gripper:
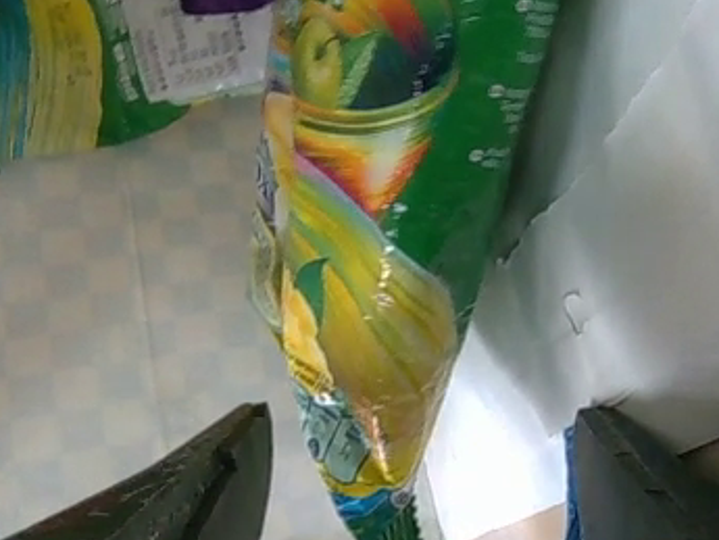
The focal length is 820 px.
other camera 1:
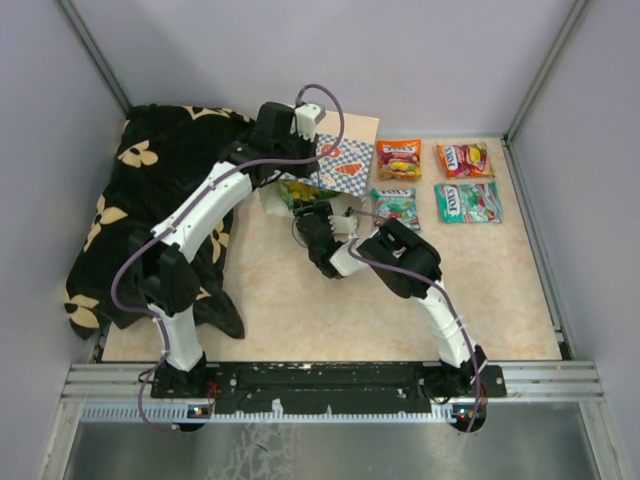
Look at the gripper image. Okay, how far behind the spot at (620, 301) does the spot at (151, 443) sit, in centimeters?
12.3
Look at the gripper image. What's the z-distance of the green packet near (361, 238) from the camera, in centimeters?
14.7
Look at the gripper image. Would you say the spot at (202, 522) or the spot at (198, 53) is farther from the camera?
spot at (198, 53)
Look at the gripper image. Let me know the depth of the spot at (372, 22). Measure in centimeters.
13.6
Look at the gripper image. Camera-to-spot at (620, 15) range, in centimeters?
12.1
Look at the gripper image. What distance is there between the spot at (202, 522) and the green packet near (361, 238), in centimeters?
5.9
